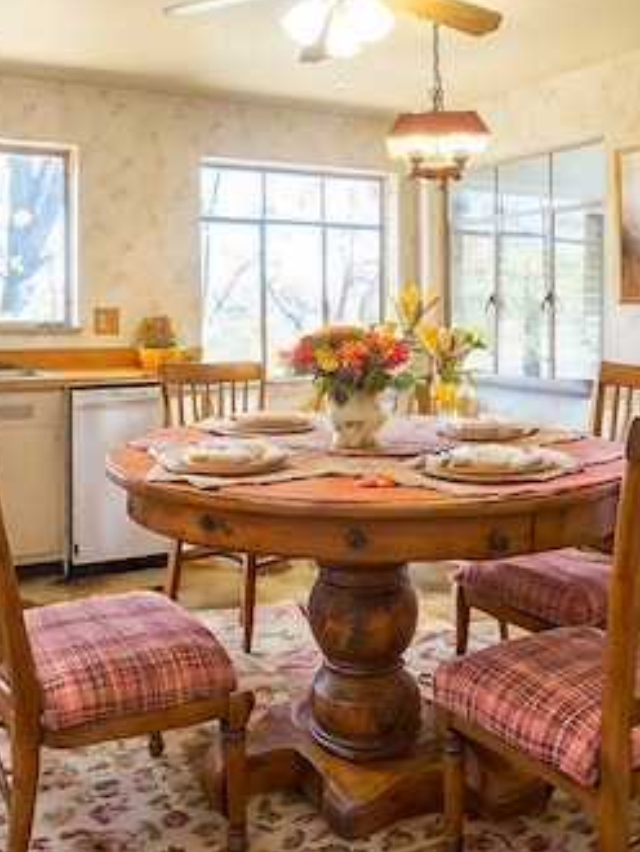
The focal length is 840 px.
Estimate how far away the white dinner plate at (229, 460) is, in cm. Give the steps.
Opposite edges: (157, 462), (287, 459)
True span: about 29.1 cm
Apparent span = sqrt((287 - 157)^2 + (462 - 459)^2) = 130 px
Distance from the camera = focal length * true span / apparent span = 840 * 29.1 / 130 = 188.0 cm
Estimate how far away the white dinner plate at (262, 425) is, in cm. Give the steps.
Opposite edges: (214, 422), (314, 425)
True span: about 29.9 cm
Apparent span = sqrt((314 - 214)^2 + (425 - 422)^2) = 100 px
Distance from the camera = focal length * true span / apparent span = 840 * 29.9 / 100 = 251.2 cm
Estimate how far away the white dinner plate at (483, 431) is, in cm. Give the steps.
Opposite edges: (439, 429), (539, 429)
True span: about 28.4 cm
Apparent span = 539 - 439 = 100 px
Distance from the camera = focal length * true span / apparent span = 840 * 28.4 / 100 = 238.6 cm
